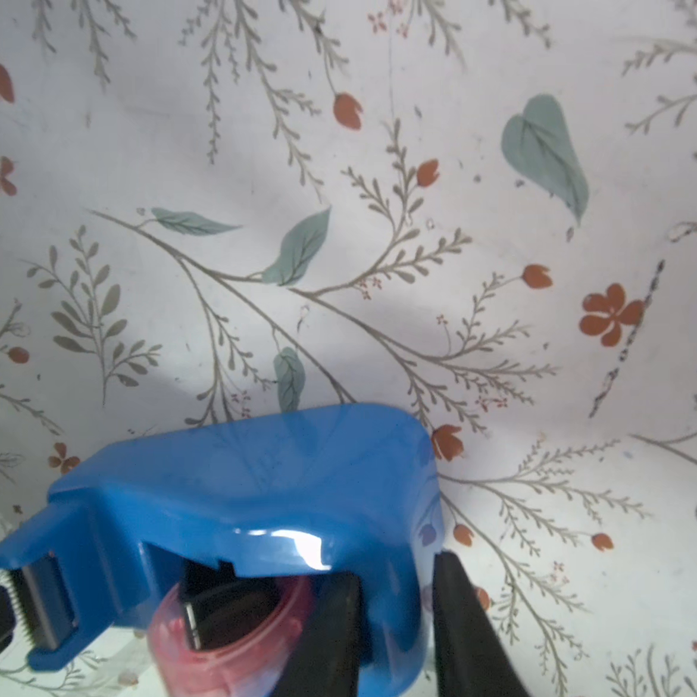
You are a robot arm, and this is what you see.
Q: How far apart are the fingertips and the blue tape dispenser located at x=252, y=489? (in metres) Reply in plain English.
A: About 0.04 m.
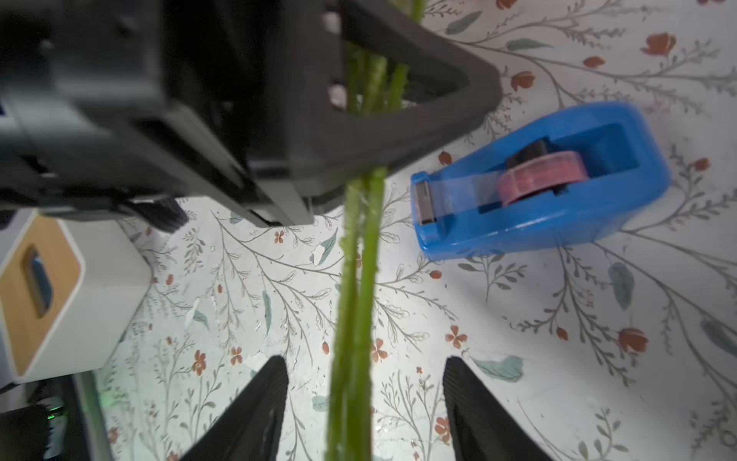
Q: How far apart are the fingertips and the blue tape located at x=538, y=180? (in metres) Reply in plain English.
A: About 0.11 m.
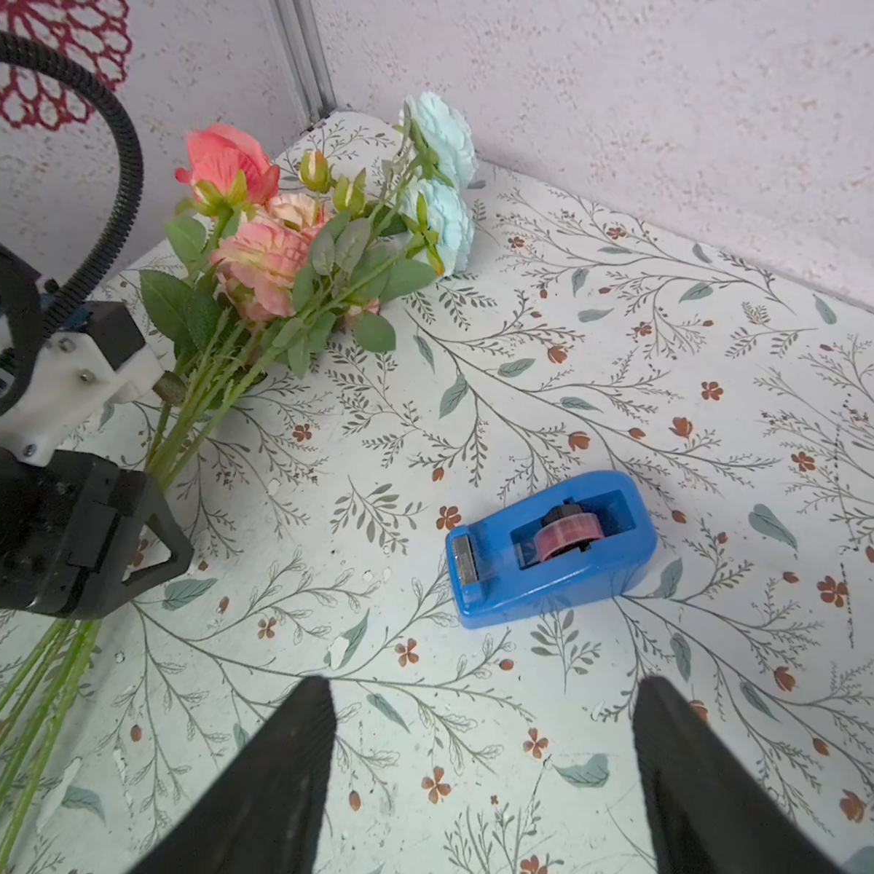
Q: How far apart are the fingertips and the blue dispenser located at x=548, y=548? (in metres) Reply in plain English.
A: About 0.17 m.
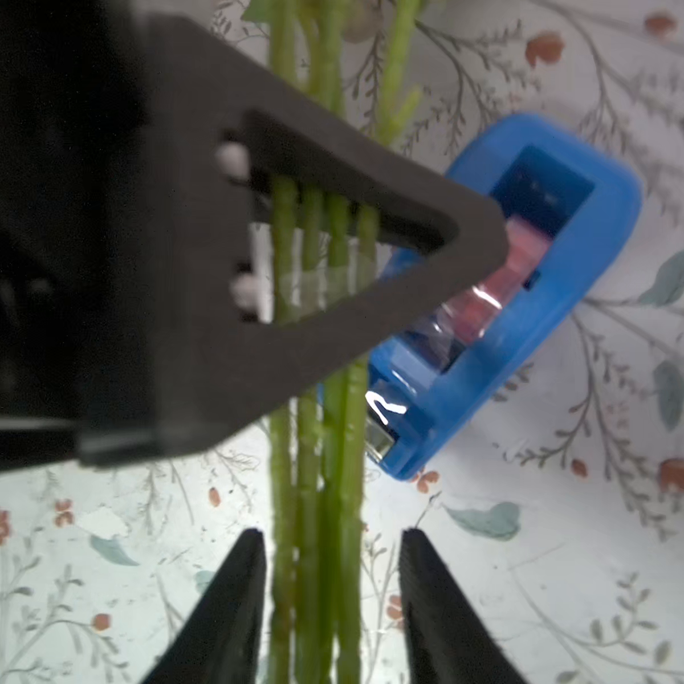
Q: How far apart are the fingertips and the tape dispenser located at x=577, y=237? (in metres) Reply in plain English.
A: About 0.10 m.
